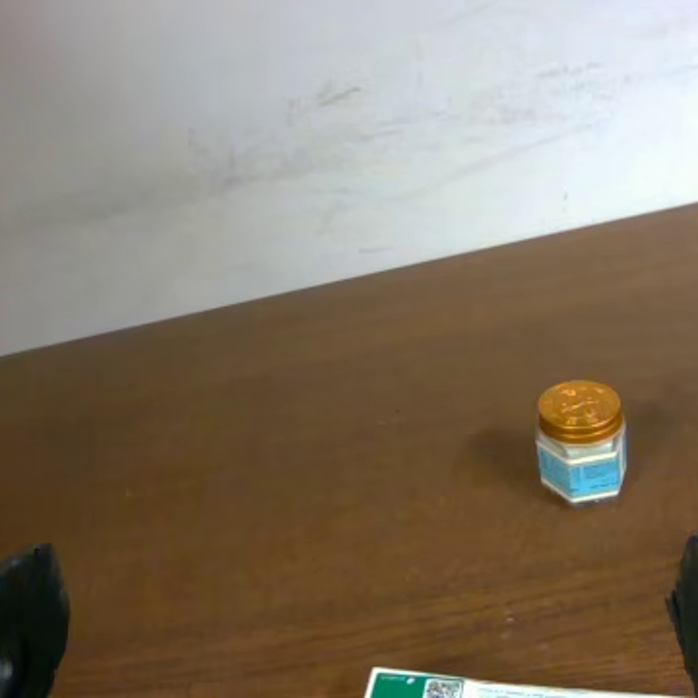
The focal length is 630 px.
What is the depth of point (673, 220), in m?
0.579
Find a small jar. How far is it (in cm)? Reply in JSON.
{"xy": [582, 452], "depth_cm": 29.9}
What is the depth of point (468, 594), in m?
0.290
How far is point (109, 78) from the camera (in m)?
0.540
